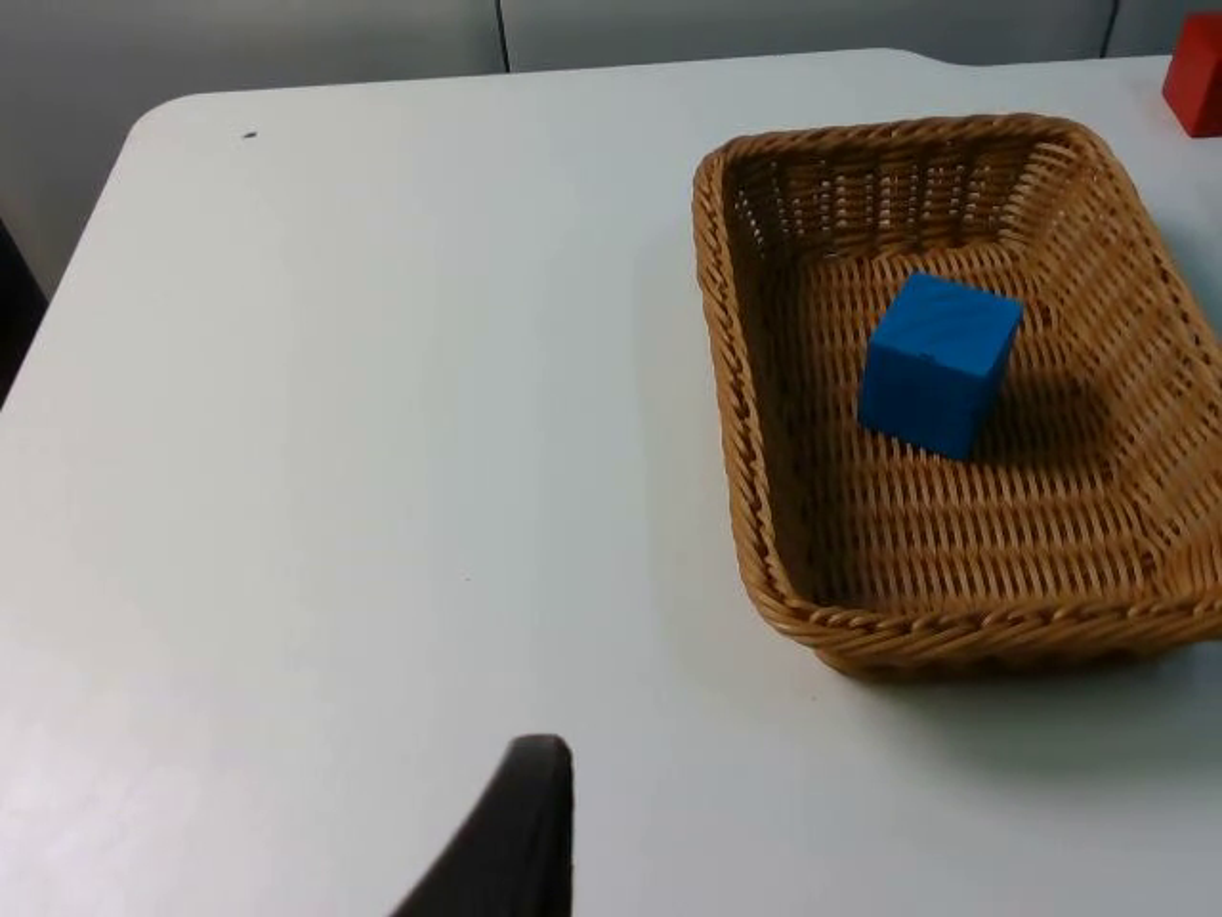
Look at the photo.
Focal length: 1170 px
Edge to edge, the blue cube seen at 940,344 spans 5.4 cm.
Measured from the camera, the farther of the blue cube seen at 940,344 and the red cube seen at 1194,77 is the red cube.
